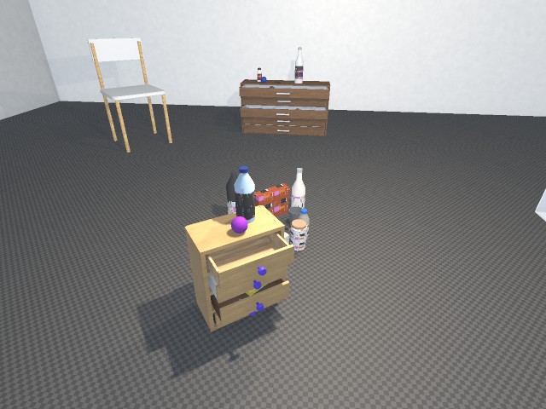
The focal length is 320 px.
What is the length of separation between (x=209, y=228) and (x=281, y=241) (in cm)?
25.3

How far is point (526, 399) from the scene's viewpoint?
3.169 ft

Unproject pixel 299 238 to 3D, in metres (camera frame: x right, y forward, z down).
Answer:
(0.129, 1.535, 0.162)

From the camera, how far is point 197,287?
46.67 inches

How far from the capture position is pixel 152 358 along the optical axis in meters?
1.076

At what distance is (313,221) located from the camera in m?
1.809

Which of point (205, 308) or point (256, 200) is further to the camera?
point (256, 200)

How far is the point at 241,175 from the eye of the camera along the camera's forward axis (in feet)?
3.472

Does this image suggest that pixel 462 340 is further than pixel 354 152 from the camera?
No

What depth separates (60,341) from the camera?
113.0 cm

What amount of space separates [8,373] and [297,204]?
53.08 inches

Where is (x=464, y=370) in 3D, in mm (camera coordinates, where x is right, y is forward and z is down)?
(625, 1045, 542)

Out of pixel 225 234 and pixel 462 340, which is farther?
pixel 462 340

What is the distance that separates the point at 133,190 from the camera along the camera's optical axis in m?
2.130

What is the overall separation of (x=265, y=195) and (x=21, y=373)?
1.196 metres

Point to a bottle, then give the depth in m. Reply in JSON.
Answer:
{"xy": [298, 191], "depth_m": 1.733}

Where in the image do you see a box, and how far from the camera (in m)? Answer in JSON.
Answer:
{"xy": [274, 199], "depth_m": 1.782}

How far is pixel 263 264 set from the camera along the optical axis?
1.009m

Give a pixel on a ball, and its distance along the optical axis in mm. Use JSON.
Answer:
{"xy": [239, 225], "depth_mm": 1041}

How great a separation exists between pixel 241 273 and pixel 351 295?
1.875ft
